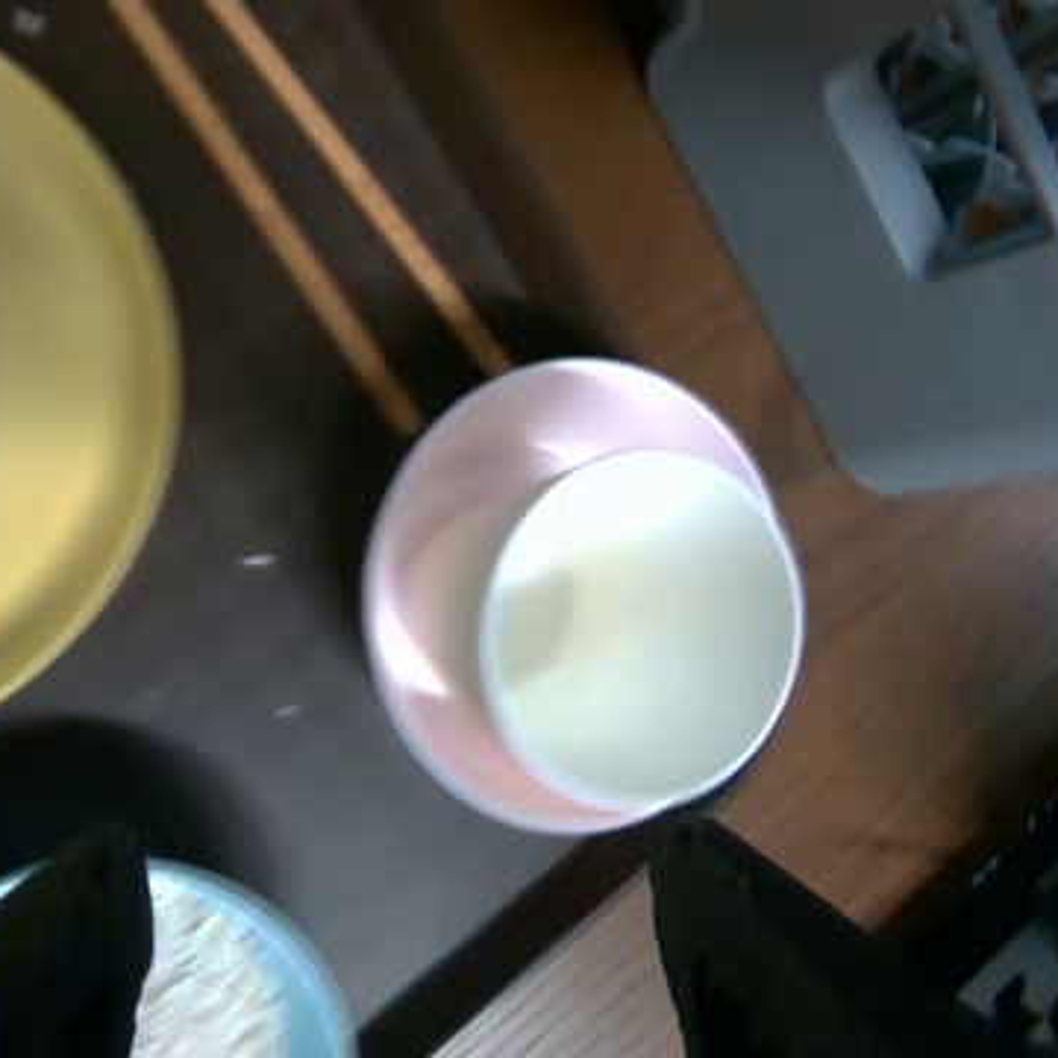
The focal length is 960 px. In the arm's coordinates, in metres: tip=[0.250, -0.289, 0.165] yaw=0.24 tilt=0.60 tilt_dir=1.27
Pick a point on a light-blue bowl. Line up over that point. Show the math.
Light-blue bowl: at (304, 980)
Spot straight below the gripper: (177, 681)
Error right in the image ~ 0.028 m
Error up in the image ~ -0.070 m
Image right, in the arm's axes = (cos(yaw), sin(yaw)) = (cos(0.24), sin(0.24)) = (0.971, 0.238)
Image up, in the arm's axes = (-sin(yaw), cos(yaw)) = (-0.238, 0.971)
Move = error right * image right + error up * image up = 0.028 * (0.971, 0.238) + (-0.070) * (-0.238, 0.971) = (0.044, -0.061) m
Target = tip + move = (0.250, -0.289) + (0.044, -0.061) = (0.294, -0.350) m
Distance to move = sqrt(0.044**2 + (-0.061)**2) = 0.075 m
Lined up before moving (within 0.02 m)? 0.075 >= 0.02, so no
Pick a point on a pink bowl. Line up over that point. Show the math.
Pink bowl: at (565, 412)
Spot straight below the gripper: (177, 681)
Error right in the image ~ 0.094 m
Error up in the image ~ 0.072 m
Image right, in the arm's axes = (cos(yaw), sin(yaw)) = (cos(0.24), sin(0.24)) = (0.971, 0.238)
Image up, in the arm's axes = (-sin(yaw), cos(yaw)) = (-0.238, 0.971)
Move = error right * image right + error up * image up = 0.094 * (0.971, 0.238) + 0.072 * (-0.238, 0.971) = (0.074, 0.092) m
Target = tip + move = (0.250, -0.289) + (0.074, 0.092) = (0.324, -0.197) m
Distance to move = sqrt(0.074**2 + 0.092**2) = 0.118 m
Lined up before moving (within 0.02 m)? 0.118 >= 0.02, so no
